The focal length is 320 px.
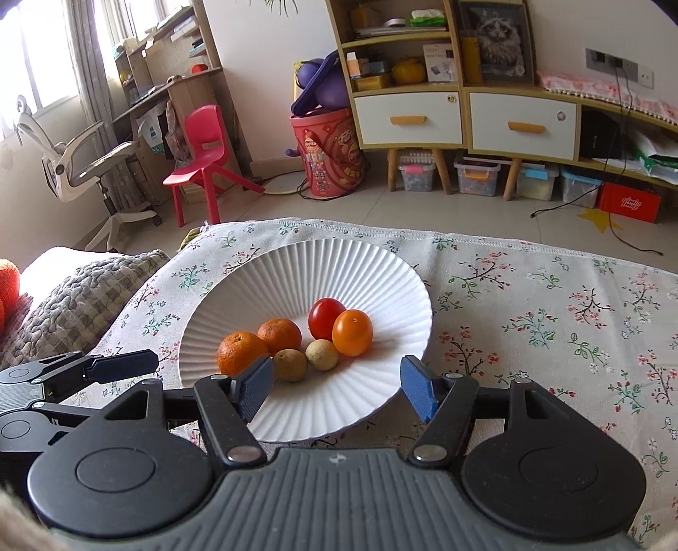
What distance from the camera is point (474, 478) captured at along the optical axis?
1.81 inches

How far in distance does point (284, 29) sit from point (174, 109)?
2.137 ft

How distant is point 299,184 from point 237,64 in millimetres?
743

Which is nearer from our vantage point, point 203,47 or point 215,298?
point 215,298

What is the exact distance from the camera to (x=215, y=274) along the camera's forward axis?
378mm

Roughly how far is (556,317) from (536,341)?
0.039 m

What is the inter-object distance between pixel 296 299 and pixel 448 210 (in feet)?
2.833

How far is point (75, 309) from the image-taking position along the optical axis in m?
0.342

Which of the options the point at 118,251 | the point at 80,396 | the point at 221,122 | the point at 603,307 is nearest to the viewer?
the point at 603,307

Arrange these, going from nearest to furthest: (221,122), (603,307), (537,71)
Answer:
(603,307) → (537,71) → (221,122)

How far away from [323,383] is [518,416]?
0.579 ft

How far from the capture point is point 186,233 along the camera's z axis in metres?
1.341

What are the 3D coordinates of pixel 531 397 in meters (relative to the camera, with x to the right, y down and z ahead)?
(0.057, 0.032, 0.075)

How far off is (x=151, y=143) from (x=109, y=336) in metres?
1.767

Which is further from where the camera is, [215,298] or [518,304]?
[215,298]

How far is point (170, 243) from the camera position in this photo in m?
1.302

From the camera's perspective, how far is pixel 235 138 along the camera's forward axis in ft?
5.121

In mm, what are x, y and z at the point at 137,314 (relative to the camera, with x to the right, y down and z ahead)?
(-257, 33, 349)

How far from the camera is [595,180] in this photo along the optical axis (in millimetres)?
762

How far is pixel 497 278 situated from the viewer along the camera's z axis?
28.8 cm

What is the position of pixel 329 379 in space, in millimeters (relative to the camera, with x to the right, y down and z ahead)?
(-5, 67, 227)

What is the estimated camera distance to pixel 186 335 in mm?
254

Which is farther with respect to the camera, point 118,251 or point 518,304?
point 118,251
